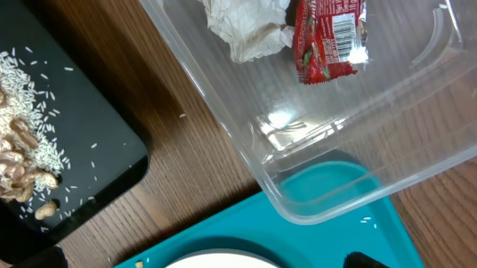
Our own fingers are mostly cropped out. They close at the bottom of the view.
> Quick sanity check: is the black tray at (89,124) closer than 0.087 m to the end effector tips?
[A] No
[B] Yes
A
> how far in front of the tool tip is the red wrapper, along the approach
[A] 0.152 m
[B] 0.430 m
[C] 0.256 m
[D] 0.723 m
A
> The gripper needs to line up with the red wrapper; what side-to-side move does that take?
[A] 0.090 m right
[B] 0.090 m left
A
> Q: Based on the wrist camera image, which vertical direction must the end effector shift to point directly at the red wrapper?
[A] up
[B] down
A
